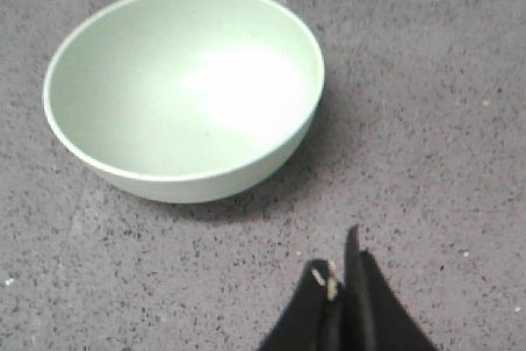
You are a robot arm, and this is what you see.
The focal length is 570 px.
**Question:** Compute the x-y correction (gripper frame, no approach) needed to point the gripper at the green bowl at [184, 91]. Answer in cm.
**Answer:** Left by 9.4 cm / down by 2.1 cm

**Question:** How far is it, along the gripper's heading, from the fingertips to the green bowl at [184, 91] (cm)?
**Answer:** Around 23.9 cm

